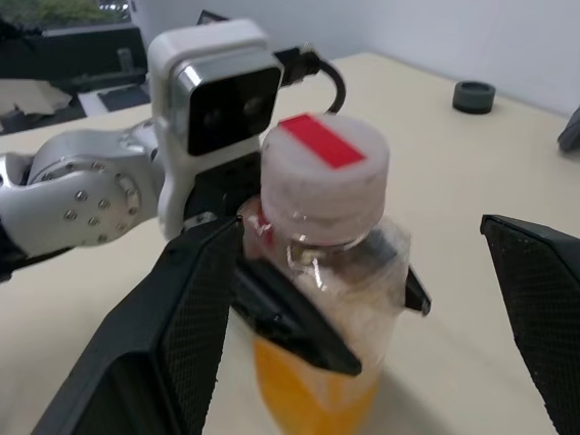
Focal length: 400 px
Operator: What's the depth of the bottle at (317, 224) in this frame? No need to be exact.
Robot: 4 inches
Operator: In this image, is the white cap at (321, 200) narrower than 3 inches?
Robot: yes
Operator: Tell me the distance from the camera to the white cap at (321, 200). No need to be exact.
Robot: 4 inches
